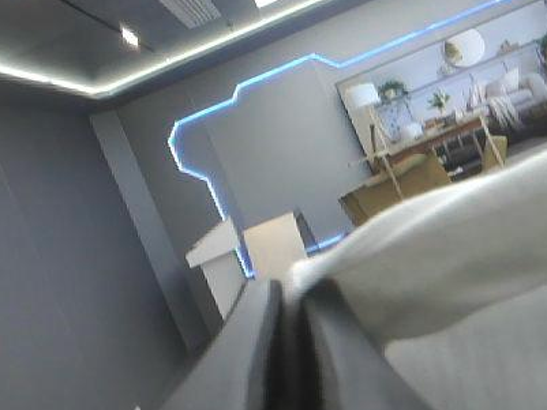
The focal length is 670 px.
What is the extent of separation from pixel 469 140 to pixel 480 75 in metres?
0.70

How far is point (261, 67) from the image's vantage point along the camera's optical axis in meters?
5.78

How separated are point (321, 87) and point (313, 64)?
21.5cm

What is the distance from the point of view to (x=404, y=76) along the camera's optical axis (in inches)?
221.50

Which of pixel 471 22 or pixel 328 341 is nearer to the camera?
pixel 328 341

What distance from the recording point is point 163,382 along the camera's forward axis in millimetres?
5055

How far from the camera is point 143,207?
587.7 cm

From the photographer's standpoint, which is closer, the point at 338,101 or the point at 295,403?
the point at 295,403

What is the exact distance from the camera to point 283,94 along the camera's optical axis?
571.6cm

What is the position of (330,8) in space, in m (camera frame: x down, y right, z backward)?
(-1.629, 0.474, -5.466)

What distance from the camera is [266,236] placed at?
5146mm

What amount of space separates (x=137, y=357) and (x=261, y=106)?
2.27 metres

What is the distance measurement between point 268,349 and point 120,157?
5.93 m

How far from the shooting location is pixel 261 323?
98mm

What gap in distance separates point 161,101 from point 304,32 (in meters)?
1.39

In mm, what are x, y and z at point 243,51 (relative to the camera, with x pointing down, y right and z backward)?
(-1315, -257, -5661)

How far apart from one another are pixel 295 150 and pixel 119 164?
1522 mm

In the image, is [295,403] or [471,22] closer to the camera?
[295,403]

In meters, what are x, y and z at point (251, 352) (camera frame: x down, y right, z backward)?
(0.019, -0.003, -0.091)

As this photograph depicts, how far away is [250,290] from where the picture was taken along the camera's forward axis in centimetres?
11.1

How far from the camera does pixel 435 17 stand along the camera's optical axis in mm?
5629
